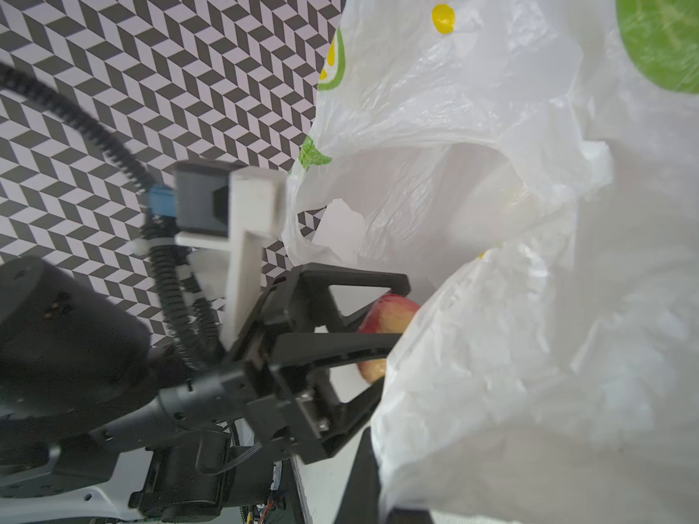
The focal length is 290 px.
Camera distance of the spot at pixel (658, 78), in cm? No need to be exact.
roughly 9 centimeters
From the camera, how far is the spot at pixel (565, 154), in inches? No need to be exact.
roughly 3 inches
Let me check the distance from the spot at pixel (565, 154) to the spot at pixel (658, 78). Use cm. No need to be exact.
roughly 4 centimeters
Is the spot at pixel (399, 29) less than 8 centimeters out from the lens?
no
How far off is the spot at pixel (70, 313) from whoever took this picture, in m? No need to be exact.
roughly 0.14 meters
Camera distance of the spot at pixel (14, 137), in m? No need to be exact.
roughly 0.42 meters
